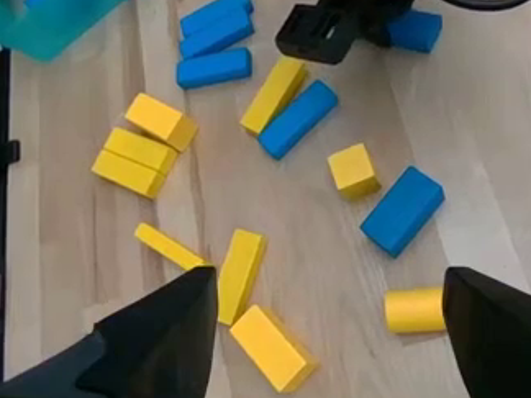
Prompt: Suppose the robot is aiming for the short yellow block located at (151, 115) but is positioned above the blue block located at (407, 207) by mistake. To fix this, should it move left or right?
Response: left

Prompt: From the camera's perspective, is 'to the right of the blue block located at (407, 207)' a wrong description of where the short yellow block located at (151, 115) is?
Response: yes

